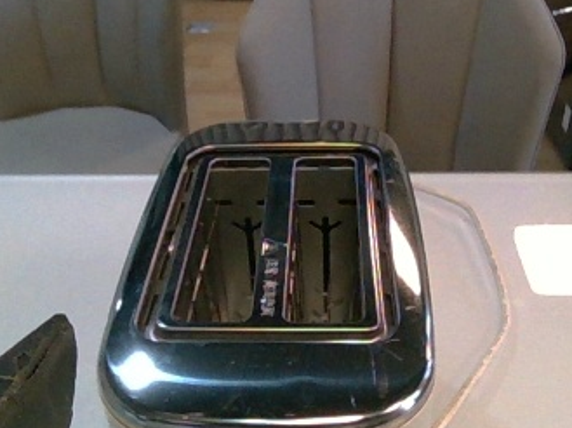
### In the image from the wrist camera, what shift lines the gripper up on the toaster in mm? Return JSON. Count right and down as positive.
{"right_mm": -24, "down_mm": 141}

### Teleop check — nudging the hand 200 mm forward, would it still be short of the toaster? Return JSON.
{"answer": false}

